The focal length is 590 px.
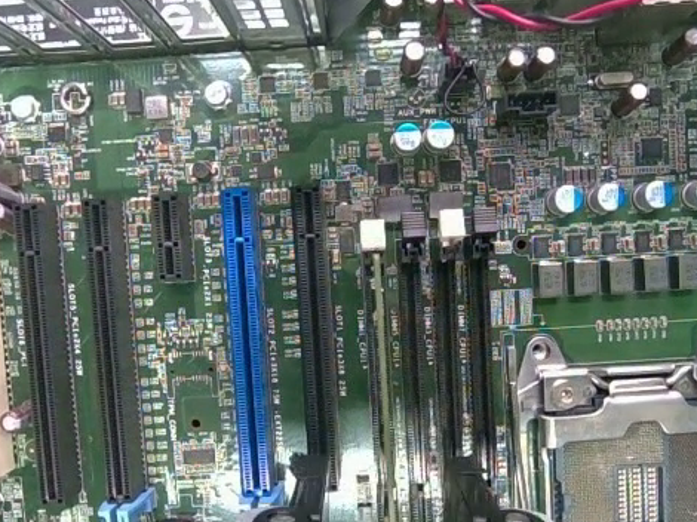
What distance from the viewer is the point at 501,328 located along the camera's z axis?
17.4 centimetres

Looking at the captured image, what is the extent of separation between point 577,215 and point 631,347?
0.04 m

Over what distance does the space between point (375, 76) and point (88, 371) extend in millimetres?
125

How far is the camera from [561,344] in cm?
17.4

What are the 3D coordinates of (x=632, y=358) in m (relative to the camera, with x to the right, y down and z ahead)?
(0.086, 0.030, 0.173)

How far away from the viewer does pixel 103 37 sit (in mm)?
168

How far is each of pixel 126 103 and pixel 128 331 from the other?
0.07 metres

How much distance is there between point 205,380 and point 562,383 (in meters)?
0.11

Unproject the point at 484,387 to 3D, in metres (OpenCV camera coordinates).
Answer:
(0.041, 0.038, 0.173)

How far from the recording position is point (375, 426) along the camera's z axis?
0.575 ft

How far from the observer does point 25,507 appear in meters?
0.18

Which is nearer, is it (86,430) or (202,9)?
(202,9)

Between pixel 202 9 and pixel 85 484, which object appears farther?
pixel 85 484

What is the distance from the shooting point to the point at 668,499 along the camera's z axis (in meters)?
0.17

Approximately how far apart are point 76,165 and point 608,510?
0.19 m

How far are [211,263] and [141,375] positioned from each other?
4.1cm

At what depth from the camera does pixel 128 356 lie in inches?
7.02

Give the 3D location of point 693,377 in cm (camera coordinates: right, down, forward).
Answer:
(10.3, 3.5, 16.9)

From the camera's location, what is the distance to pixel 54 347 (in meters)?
0.18

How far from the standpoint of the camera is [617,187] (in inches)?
6.53
